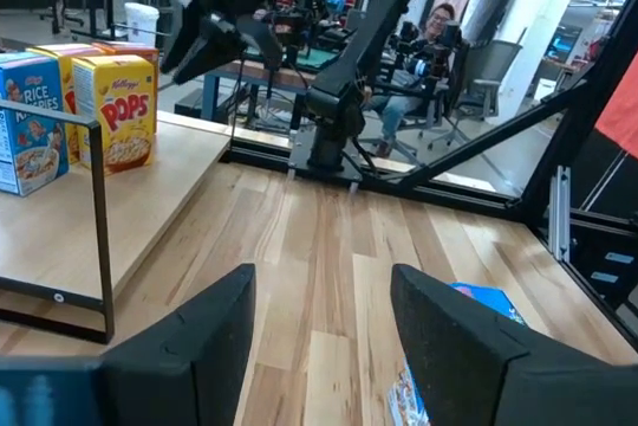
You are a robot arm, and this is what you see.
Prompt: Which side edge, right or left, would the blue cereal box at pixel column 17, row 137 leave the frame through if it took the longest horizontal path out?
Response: Right.

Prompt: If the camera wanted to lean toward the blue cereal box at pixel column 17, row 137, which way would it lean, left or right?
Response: Left.

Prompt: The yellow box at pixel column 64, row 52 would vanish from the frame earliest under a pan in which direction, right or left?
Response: Right.

